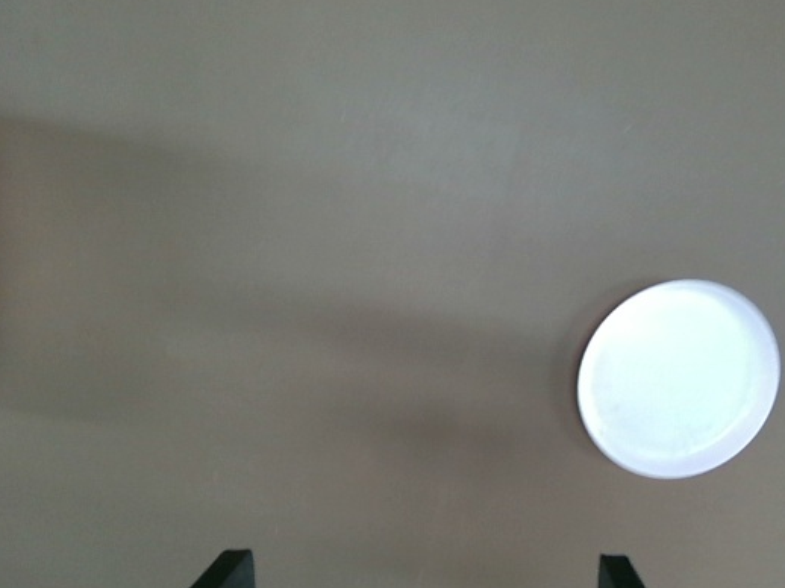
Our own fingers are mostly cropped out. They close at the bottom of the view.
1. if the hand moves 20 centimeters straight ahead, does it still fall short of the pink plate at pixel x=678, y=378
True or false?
true
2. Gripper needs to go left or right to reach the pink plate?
Horizontally, the pink plate is offset from the gripper to the right.
